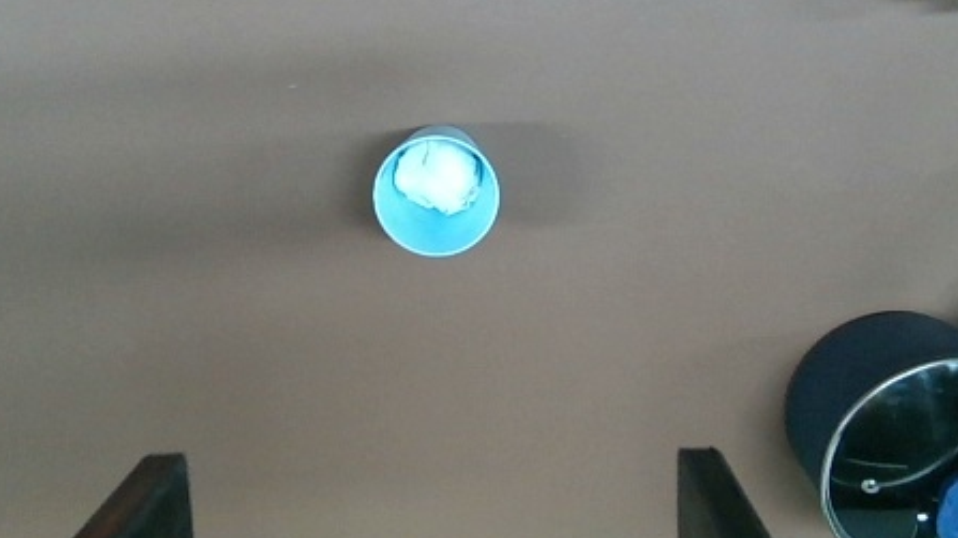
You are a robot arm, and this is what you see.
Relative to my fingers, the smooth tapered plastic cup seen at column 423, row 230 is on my left.
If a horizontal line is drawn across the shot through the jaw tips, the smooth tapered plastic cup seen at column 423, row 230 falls above it.
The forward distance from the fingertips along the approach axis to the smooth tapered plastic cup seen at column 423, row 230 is 15.3 inches.
